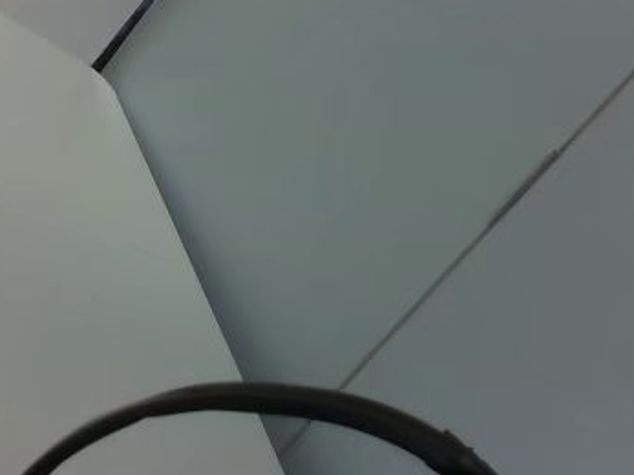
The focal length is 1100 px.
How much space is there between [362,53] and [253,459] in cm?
24.1

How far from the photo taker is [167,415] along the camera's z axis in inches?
19.57

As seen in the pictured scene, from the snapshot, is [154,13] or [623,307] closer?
[623,307]

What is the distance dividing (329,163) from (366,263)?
75 mm

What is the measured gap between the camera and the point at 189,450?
0.495 metres

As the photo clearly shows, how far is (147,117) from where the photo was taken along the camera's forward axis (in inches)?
30.42

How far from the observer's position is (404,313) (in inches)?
21.22

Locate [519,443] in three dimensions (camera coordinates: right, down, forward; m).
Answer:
(0.084, 0.085, 0.467)

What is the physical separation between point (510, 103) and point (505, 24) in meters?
0.048

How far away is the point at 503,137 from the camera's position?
534 mm

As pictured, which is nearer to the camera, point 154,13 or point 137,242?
point 137,242

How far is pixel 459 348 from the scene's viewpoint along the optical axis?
507 mm

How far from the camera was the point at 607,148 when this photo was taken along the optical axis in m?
0.489

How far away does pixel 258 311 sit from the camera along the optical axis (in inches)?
24.15

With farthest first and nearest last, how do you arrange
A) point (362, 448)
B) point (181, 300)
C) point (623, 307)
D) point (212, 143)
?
point (212, 143) > point (181, 300) > point (362, 448) > point (623, 307)

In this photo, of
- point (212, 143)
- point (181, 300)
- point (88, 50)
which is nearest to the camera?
point (181, 300)

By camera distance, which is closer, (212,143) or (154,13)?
(212,143)

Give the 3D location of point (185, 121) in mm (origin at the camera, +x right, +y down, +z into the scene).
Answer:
(-88, -78, 736)

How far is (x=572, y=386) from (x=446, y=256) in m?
0.100

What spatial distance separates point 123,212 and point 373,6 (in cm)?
19.1

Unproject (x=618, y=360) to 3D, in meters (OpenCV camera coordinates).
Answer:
(0.120, 0.049, 0.448)

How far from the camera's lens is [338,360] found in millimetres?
557

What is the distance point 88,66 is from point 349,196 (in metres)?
0.313
